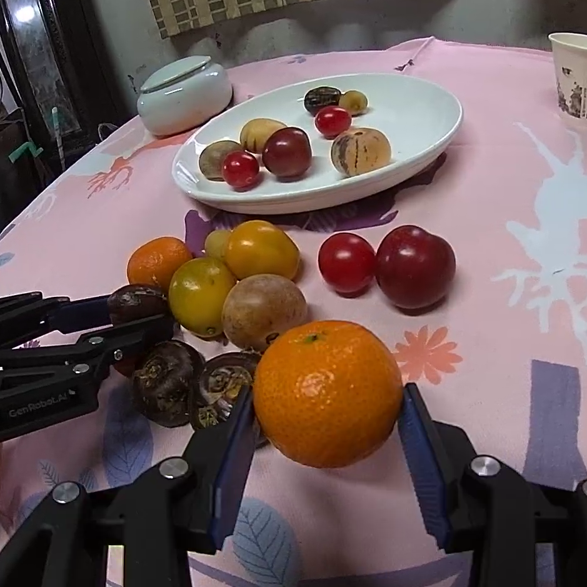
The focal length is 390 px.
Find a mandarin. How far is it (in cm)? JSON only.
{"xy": [327, 384], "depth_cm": 9.9}
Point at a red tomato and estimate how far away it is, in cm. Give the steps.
Pixel: (344, 254)
Edges: (346, 232), (346, 294)
Apparent span = 294 - 232 = 62 px
Actual span ~ 3.2 cm
Depth = focal length * actual span / apparent span = 390 * 3.2 / 62 = 20.1 cm
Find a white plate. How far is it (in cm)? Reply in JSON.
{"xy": [417, 112], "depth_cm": 32.5}
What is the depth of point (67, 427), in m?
0.182
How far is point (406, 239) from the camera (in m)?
0.180
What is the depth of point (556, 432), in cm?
13.3
